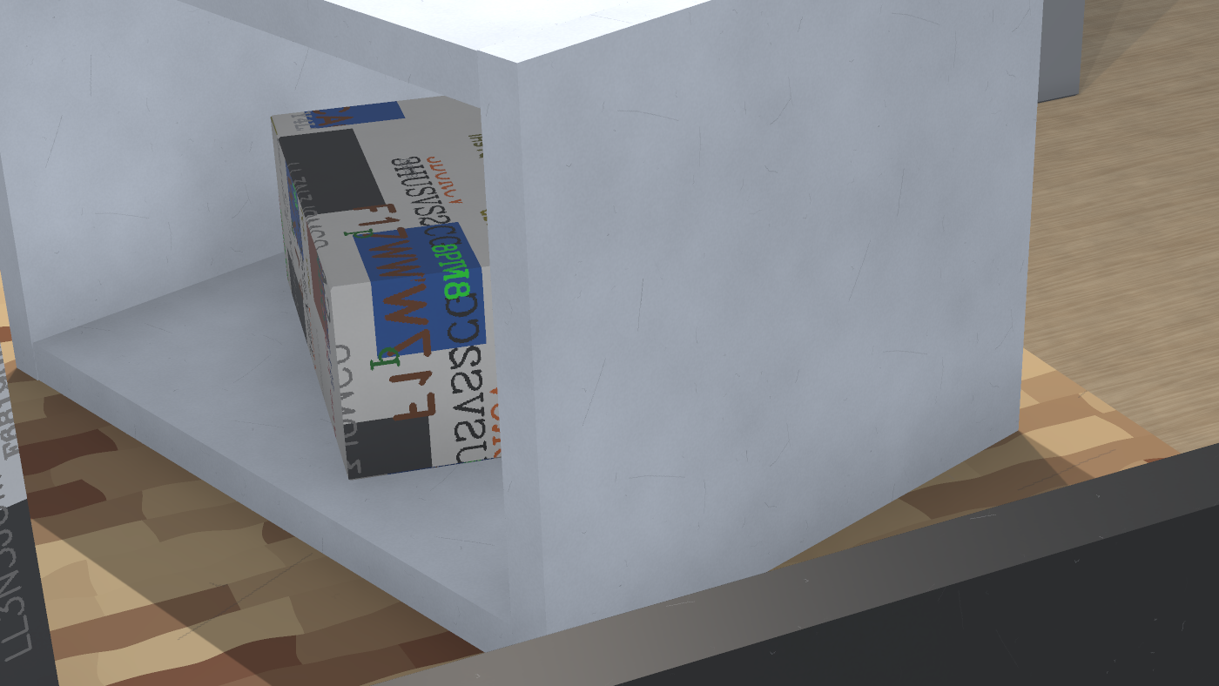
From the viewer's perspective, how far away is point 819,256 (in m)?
0.606

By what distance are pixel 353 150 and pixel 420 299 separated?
0.358ft

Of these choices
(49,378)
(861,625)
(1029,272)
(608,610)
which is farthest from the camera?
(1029,272)

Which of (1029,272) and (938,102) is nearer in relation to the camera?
(938,102)

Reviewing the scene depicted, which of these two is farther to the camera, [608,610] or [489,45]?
[608,610]

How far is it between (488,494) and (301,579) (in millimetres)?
60

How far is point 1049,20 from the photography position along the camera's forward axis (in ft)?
10.929

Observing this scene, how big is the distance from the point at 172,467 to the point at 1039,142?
8.780 feet

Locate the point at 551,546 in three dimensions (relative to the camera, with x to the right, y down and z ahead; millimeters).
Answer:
(-15, 53, 565)

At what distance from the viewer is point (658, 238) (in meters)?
0.558

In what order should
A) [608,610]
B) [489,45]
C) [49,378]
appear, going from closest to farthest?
[489,45]
[608,610]
[49,378]

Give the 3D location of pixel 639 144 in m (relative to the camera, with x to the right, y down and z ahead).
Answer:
(0.007, -0.049, 0.542)

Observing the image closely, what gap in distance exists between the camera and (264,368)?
0.731 metres

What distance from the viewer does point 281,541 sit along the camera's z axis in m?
0.658

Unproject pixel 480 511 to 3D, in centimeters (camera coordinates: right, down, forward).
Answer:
(-3.8, 4.9, 64.2)

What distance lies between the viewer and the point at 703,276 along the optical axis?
0.575 meters

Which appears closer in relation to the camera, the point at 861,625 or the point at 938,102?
the point at 861,625

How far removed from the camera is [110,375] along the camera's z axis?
2.395ft

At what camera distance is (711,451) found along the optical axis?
0.599 m

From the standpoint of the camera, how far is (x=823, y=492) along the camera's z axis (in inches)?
25.26

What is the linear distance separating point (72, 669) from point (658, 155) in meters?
0.217

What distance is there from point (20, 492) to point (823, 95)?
23.2 centimetres

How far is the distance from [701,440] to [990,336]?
0.420ft
